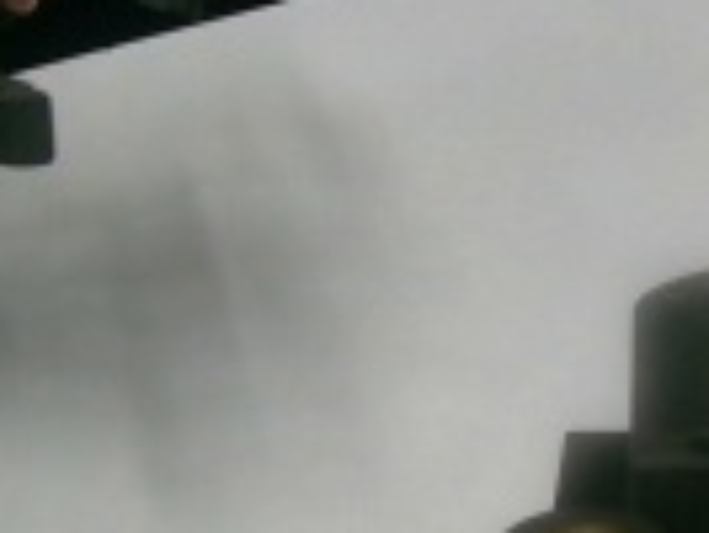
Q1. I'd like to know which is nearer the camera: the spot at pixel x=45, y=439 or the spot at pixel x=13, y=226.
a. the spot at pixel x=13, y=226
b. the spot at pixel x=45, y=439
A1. b.

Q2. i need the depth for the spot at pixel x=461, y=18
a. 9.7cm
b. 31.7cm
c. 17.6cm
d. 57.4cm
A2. d.

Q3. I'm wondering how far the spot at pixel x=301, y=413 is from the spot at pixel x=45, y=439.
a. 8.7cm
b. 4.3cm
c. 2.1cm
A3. a.

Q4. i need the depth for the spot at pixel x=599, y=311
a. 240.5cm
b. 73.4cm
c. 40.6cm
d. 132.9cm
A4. c.

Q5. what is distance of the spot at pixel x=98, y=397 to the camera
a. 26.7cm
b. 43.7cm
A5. b.

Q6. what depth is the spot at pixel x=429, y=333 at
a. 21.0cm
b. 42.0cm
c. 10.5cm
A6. b.

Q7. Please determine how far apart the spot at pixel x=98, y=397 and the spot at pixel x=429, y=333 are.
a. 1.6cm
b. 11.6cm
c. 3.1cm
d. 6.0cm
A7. b.

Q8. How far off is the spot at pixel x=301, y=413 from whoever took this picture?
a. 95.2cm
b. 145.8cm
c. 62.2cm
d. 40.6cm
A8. d.

